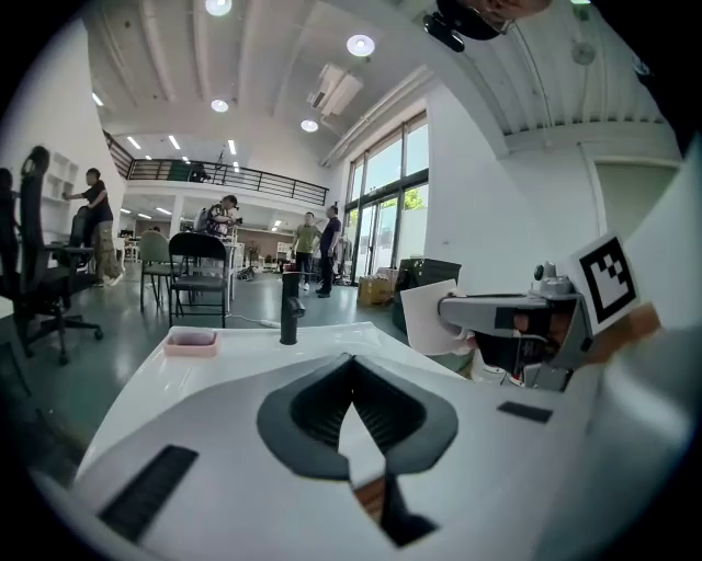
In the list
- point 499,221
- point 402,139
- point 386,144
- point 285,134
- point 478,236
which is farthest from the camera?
point 285,134

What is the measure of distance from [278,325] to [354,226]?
4.039 m

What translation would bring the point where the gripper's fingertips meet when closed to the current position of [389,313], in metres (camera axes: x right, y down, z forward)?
(0.572, 0.478, 2.235)

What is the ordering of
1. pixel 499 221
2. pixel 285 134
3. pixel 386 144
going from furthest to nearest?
1. pixel 285 134
2. pixel 386 144
3. pixel 499 221

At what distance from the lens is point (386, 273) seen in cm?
291.6

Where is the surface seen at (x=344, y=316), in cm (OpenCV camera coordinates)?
(-6.7, 49.8, 209.6)

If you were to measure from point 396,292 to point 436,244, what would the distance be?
1.051 m

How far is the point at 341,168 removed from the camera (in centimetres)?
516.6

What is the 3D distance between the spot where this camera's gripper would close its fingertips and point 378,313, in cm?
230.4

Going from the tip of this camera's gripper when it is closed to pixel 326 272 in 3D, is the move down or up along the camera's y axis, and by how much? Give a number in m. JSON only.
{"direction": "up", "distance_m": 0.156}

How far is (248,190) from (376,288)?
16.583ft

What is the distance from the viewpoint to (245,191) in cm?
439.7

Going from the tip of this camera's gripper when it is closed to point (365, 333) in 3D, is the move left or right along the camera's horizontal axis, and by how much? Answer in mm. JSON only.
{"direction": "right", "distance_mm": 38}

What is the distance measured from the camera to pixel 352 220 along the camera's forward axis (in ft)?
16.415

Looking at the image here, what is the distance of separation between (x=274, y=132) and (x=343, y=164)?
9.199ft

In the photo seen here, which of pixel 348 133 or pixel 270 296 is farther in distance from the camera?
pixel 348 133

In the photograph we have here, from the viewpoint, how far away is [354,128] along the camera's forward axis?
12.341 ft

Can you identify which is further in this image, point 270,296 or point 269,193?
point 269,193

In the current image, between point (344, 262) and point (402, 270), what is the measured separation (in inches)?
112.30

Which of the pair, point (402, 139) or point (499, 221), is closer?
point (499, 221)

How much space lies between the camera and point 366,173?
179.01 inches

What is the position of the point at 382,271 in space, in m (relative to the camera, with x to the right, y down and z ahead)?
(0.603, -0.122, 3.069)

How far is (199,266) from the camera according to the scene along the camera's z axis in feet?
4.939

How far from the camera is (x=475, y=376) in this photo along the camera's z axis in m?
1.016

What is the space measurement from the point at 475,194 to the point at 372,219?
2.687 metres

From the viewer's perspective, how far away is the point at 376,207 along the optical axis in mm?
4059

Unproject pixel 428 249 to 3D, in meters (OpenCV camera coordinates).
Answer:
(1.230, -0.448, 2.442)
